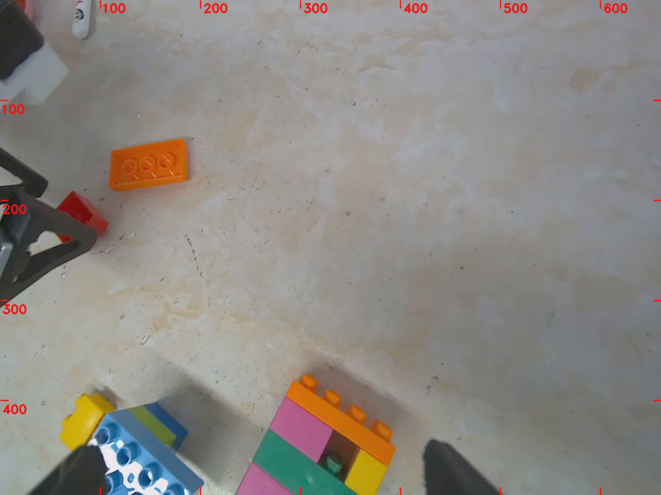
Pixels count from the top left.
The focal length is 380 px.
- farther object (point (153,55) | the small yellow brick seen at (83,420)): point (153,55)
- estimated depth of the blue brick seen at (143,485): 0.179m
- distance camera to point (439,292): 0.255m
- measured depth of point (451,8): 0.306m
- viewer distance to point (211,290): 0.261m
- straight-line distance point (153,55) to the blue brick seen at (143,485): 0.313m
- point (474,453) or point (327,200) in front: point (474,453)
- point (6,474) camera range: 0.236m
